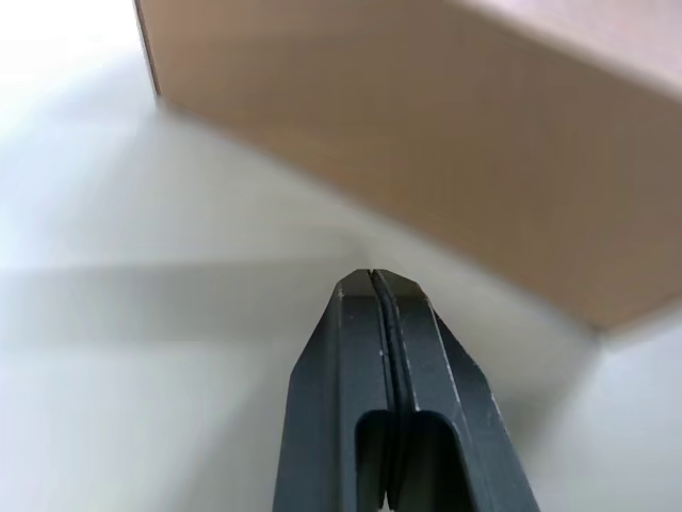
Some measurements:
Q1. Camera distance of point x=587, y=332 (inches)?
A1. Approximately 4.2 inches.

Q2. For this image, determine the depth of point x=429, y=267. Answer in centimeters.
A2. That's 10.9 centimeters.

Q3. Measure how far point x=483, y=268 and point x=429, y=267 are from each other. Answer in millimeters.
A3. Around 14 millimeters, point to point.

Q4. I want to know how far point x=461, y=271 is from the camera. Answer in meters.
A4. Roughly 0.110 meters from the viewpoint.

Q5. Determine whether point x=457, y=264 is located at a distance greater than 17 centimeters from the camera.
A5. no

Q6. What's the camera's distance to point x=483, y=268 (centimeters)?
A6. Estimated at 10.9 centimeters.

